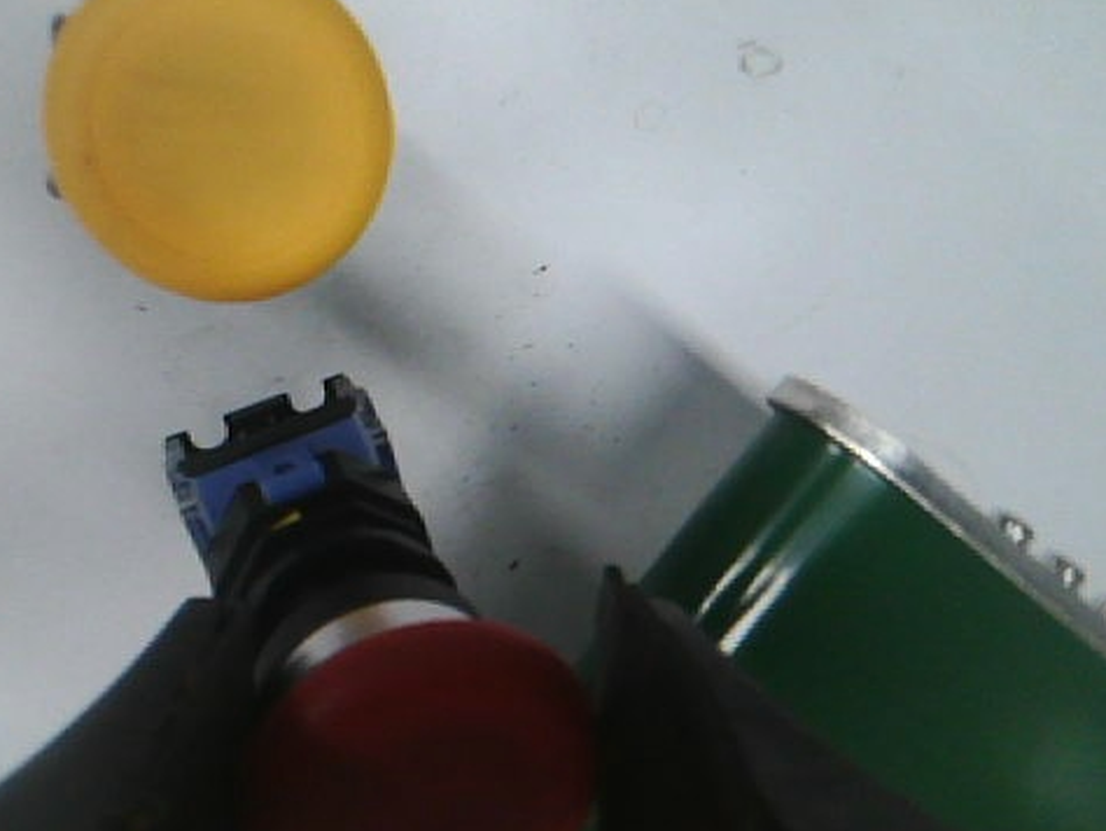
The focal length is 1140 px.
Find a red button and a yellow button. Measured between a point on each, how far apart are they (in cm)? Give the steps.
Red button: at (423, 766), depth ≈ 11.0 cm
Yellow button: at (215, 113), depth ≈ 12.7 cm
Difference in the image plane ≈ 7.1 cm
Depth difference = 12.7 - 11.0 = 1.7 cm
Straight-line distance = √(difference in the image plane² + depth difference²) = √(7.1² + 1.7²) = 7.3 cm
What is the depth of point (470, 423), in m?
0.224
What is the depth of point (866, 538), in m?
0.166
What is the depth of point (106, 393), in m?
0.207
